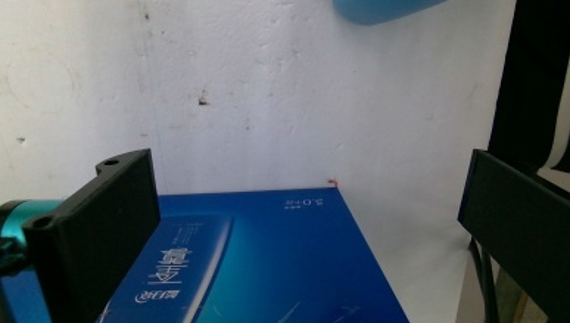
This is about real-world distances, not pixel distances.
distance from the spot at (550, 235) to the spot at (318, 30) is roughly 220 mm
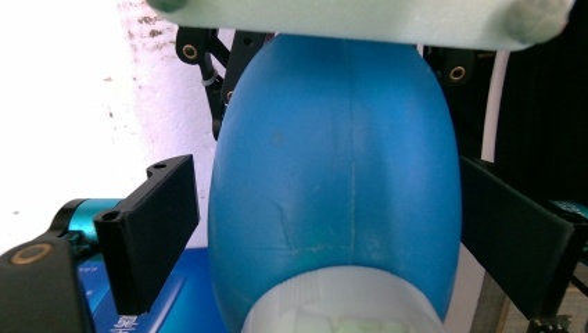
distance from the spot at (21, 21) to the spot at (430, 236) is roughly 346 mm
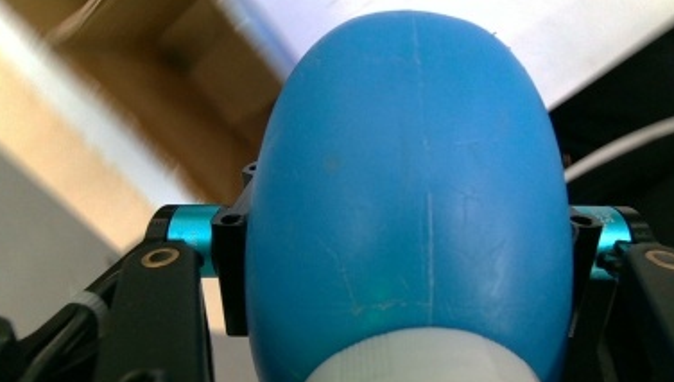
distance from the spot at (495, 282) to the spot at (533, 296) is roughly 8 mm
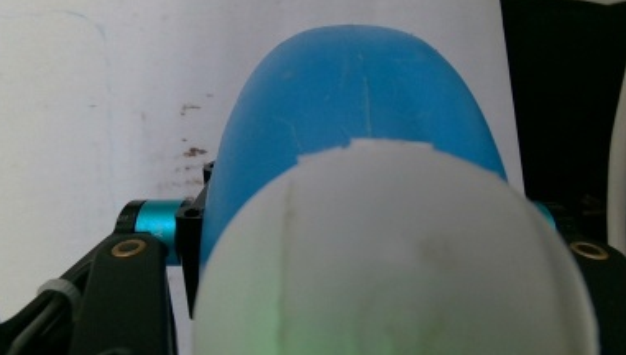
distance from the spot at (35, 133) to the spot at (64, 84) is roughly 43 mm
